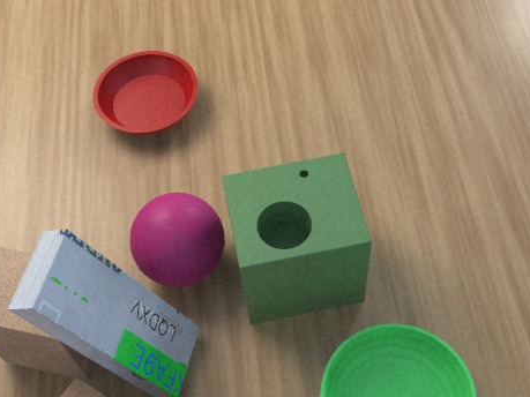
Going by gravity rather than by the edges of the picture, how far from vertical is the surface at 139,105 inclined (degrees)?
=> 90°
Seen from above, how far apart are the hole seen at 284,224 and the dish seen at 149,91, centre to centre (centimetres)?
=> 17.5 centimetres
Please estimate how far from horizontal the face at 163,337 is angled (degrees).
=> 59°
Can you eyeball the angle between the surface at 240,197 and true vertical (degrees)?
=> 90°
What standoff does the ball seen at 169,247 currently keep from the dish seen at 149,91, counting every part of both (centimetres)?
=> 6.6 centimetres
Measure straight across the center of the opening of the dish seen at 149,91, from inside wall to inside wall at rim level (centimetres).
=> 6.8 centimetres
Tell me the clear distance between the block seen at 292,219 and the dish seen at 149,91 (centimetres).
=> 9.2 centimetres
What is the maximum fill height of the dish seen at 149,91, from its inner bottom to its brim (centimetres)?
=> 1.3 centimetres
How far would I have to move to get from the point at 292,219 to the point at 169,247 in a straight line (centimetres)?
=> 7.1 centimetres
